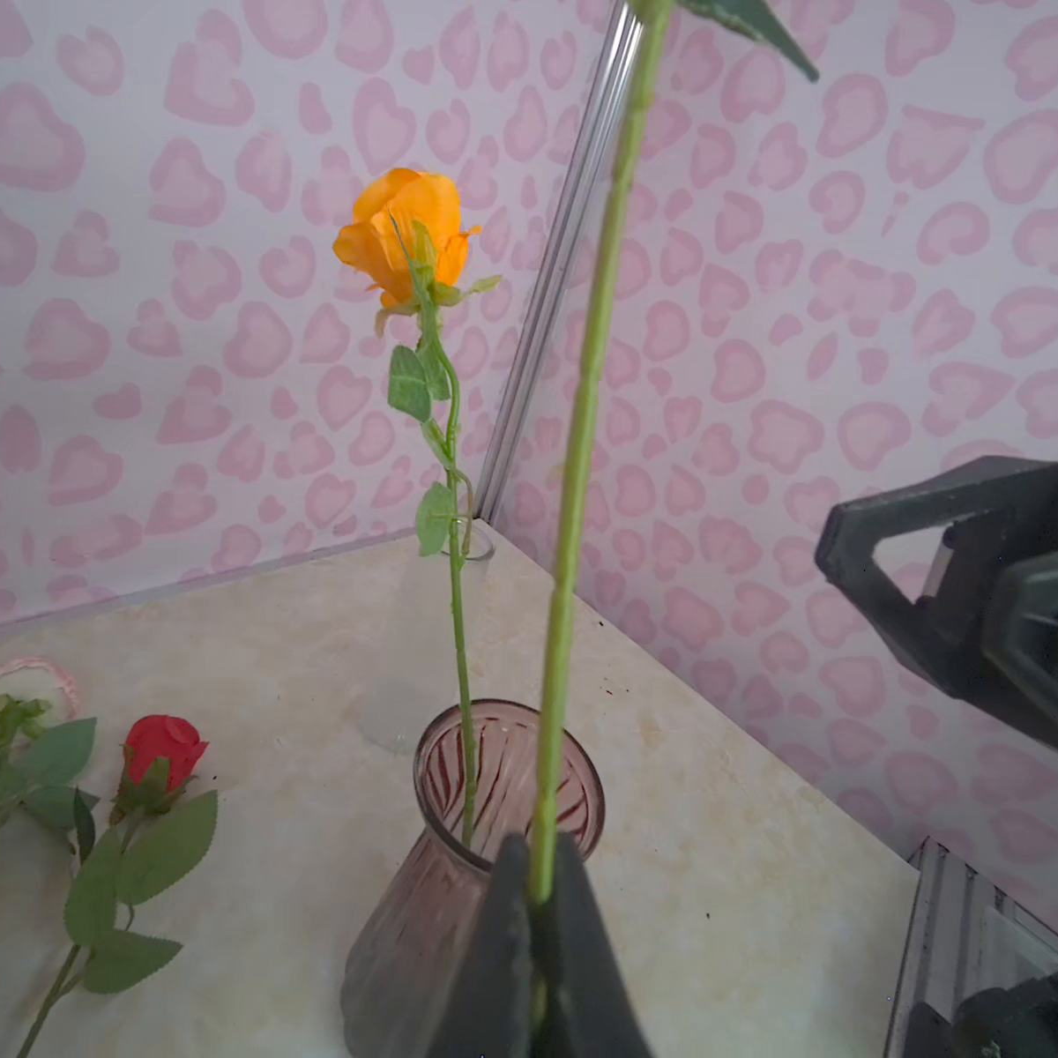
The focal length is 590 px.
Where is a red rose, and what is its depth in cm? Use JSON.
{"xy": [160, 740], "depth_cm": 43.1}
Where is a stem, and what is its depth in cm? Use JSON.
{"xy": [535, 875], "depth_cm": 8.1}
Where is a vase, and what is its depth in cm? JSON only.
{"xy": [406, 953], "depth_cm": 32.0}
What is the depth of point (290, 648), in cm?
60.7
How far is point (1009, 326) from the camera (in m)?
0.572
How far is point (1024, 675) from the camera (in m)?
0.111
